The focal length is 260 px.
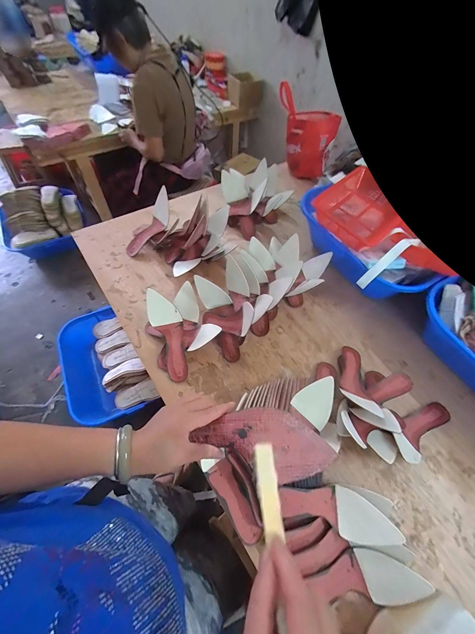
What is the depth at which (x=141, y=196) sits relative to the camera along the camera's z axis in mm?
1673

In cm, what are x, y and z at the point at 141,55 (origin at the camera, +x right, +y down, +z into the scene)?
(-43.0, -116.6, 113.8)

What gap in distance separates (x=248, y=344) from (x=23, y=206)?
6.367 feet

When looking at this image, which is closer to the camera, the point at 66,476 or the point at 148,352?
the point at 66,476

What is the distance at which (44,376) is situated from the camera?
1.41m

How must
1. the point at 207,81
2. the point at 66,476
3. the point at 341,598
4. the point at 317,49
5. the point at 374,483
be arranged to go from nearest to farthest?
the point at 66,476
the point at 341,598
the point at 374,483
the point at 317,49
the point at 207,81

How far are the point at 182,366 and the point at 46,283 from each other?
1.63 m

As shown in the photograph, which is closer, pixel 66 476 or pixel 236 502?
pixel 66 476

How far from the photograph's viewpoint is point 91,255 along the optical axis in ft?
3.01

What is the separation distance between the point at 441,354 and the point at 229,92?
220.4 cm

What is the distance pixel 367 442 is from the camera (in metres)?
0.58

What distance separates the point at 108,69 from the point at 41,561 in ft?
8.24

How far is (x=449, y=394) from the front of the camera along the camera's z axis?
28.36 inches

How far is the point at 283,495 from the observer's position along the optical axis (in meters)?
0.52

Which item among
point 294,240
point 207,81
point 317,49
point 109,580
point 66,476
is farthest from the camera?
point 207,81

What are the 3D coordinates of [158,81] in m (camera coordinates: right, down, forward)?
(-0.350, -1.044, 1.133)

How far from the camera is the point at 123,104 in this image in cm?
173.0

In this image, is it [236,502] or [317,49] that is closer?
[236,502]

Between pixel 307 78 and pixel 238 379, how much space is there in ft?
6.11

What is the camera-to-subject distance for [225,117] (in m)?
1.82

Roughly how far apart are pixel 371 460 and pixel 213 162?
2.72 meters

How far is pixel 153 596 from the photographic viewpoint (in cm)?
25.1

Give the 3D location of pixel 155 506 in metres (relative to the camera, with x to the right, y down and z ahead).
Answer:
(-0.210, 0.487, 0.655)
